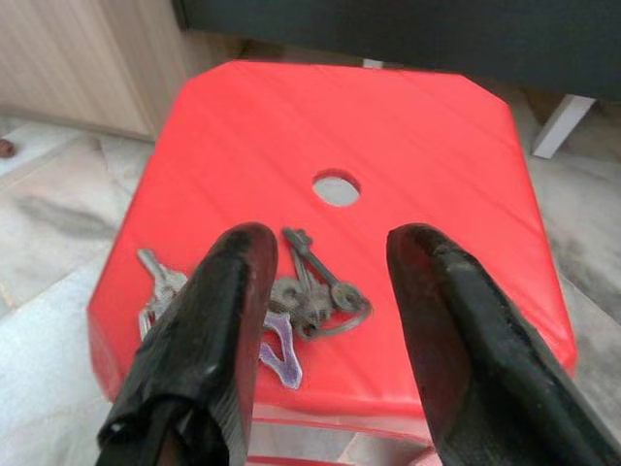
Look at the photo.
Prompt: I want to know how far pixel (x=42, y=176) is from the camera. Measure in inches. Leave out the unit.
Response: 33.5

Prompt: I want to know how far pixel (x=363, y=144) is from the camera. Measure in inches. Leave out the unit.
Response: 10.9

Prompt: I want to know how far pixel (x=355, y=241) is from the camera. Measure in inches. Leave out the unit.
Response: 9.4

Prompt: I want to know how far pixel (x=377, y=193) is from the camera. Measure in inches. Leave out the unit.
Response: 10.1

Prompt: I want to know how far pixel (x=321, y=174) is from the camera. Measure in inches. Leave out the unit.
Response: 10.6

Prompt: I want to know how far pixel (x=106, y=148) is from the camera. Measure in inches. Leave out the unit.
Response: 35.2

